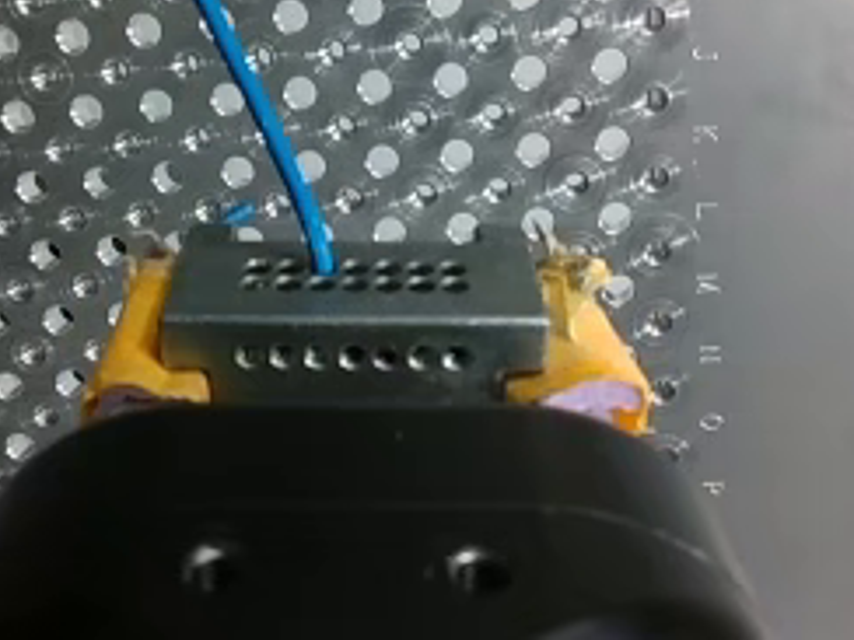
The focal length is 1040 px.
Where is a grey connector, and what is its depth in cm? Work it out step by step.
Position in the image: (348, 302)
Opposite edges: (166, 313), (547, 318)
Size in the image = √((547 - 166)² + (318 - 313)²) = 381 px
True size ≈ 4.4 cm
Depth = focal length · true size / size in the image = 1040 · 4.4 / 381 = 12.0 cm
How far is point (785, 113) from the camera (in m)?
0.267
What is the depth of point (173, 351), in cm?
12.3
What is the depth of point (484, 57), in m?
0.273
